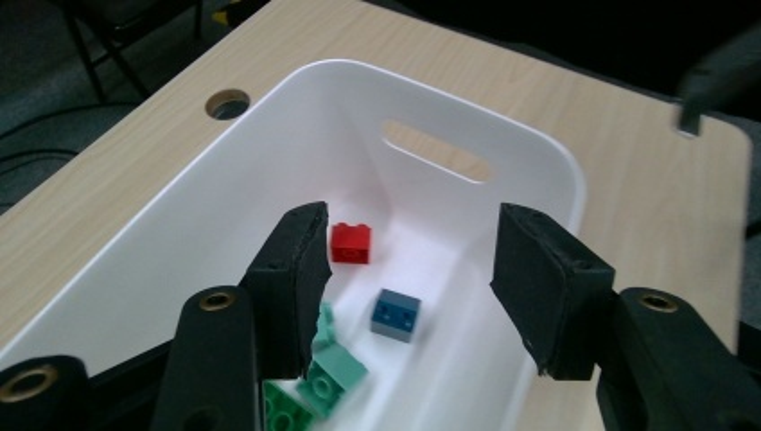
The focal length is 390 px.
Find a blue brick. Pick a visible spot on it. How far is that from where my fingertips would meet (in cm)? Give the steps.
Where the fingertips would meet: at (413, 241), depth ≈ 11.4 cm
Blue brick: at (395, 315), depth ≈ 27.6 cm
Forward = object depth - fingertip depth = 27.6 - 11.4 = 16.2 cm
Right of the fingertips ≈ 0.1 cm
Down from the fingertips ≈ 6.3 cm
Distance = sqrt(forward^2 + right^2 + down^2) = sqrt(16.2^2 + 0.1^2 + 6.3^2) = 17.4 cm
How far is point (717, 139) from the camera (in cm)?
41.1
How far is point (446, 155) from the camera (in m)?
0.394
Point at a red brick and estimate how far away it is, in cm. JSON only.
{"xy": [349, 243], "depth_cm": 31.3}
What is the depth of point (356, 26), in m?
0.506
